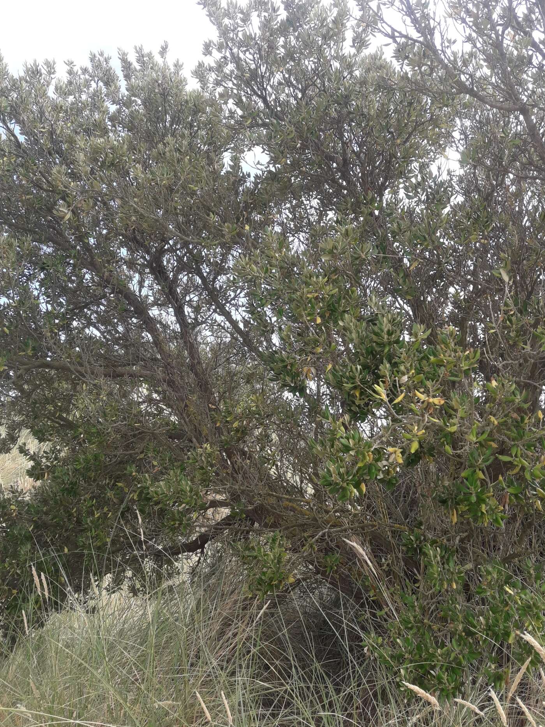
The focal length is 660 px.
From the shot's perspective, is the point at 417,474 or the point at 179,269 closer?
the point at 417,474

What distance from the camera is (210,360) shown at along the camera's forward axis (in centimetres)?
578

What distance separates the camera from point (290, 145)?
4760 millimetres

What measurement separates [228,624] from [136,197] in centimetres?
326

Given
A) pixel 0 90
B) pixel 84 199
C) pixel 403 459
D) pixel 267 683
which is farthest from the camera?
pixel 0 90

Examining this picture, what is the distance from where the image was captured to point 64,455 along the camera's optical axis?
6.03 m

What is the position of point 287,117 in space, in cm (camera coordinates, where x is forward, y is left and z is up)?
(471, -11, 178)

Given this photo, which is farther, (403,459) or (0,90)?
(0,90)

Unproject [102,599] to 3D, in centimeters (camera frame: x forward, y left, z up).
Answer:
(510, 132, -183)

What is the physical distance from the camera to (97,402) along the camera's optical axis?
4890mm

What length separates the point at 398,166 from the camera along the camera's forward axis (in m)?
4.66

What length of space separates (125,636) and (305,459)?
1.78m

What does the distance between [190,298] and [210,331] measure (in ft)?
1.38

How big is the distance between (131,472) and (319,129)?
9.50 ft

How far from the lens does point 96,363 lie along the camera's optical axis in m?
5.39

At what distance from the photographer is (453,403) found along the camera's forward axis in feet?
9.84

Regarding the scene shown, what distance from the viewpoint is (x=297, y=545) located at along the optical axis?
4637 millimetres

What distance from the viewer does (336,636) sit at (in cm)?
505

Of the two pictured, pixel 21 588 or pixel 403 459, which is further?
pixel 21 588

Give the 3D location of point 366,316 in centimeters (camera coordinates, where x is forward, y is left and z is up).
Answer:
(378, -54, 27)

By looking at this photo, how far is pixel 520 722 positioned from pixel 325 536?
161 cm

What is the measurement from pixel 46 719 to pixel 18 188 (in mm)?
3954

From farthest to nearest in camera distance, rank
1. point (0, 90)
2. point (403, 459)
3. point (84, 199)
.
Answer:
point (0, 90) > point (84, 199) > point (403, 459)
